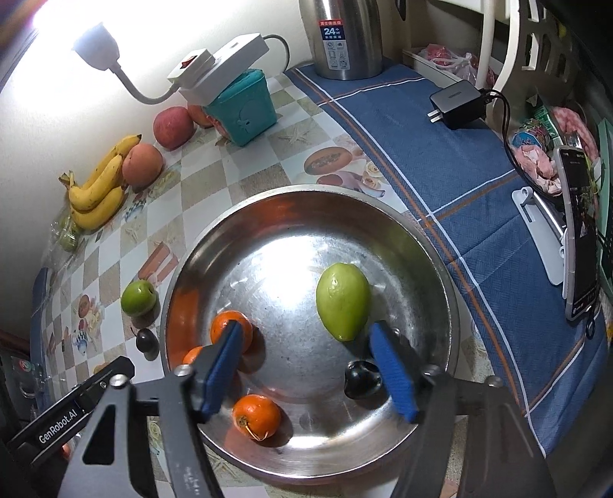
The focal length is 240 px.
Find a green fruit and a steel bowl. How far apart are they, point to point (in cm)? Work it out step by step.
Green fruit: pixel (343, 289), depth ~ 14.9 cm
Steel bowl: pixel (258, 261), depth ~ 21.0 cm
Offset in the image plane ~ 6.9 cm
Depth offset = 21.0 - 14.9 = 6.1 cm
Straight-line distance = sqrt(offset in the image plane**2 + depth offset**2) = sqrt(6.9**2 + 6.1**2) = 9.2 cm
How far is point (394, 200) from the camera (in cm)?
20.2
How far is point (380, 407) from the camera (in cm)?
14.6
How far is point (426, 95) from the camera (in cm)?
25.2
